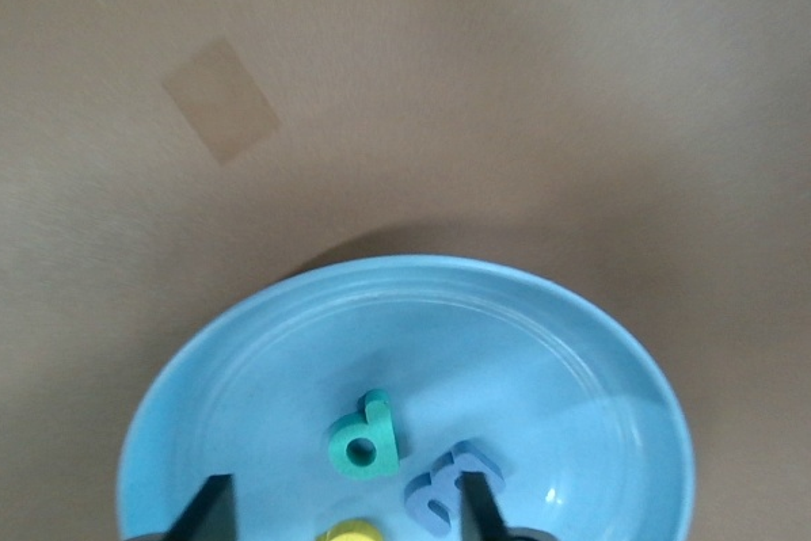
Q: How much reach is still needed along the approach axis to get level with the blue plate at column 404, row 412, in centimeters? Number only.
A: 2.5
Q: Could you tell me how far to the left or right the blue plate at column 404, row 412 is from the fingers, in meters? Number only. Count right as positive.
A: 0.019
